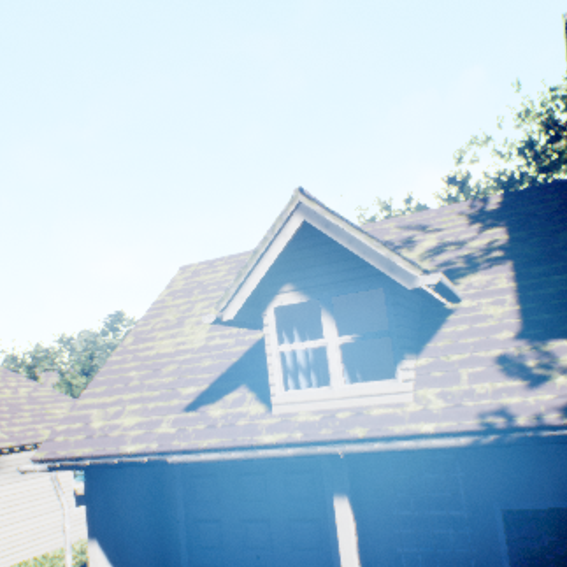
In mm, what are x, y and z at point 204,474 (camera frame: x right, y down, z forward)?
(-1659, 4025, 11432)

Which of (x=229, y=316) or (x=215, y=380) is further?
(x=215, y=380)

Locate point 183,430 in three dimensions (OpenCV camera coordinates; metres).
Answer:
(-1.63, 2.41, 8.89)

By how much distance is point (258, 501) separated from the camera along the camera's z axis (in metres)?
10.9

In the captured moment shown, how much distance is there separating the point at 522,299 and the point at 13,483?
15175 mm

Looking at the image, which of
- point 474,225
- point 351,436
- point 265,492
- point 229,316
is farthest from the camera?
point 474,225

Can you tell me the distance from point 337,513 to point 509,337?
138 inches

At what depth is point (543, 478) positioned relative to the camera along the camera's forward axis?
7859mm

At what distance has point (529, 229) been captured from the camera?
10691 mm

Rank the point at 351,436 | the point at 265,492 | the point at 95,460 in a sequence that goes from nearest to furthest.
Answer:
1. the point at 351,436
2. the point at 95,460
3. the point at 265,492

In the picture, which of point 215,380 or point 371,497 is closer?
point 371,497

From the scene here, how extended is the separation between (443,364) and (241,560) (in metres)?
6.00

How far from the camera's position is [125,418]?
9.79 m

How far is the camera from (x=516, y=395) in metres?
7.14

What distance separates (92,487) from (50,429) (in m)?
9.28

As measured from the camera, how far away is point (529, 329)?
8.19m

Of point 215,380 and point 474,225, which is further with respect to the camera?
point 474,225

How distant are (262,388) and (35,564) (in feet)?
36.2

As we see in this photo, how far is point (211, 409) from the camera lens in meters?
9.13

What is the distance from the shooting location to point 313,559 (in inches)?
405

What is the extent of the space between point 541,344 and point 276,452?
155 inches

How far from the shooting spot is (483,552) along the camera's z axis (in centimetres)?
801

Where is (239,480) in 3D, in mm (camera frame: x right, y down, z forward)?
(-899, 4008, 11097)
